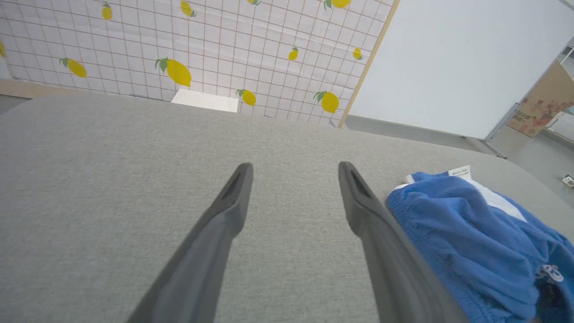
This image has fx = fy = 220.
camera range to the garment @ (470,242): 0.182 metres
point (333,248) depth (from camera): 0.207 metres
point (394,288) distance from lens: 0.056 metres
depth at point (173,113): 0.331 metres
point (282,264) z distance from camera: 0.185 metres
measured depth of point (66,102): 0.300 metres
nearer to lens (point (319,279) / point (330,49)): point (319,279)
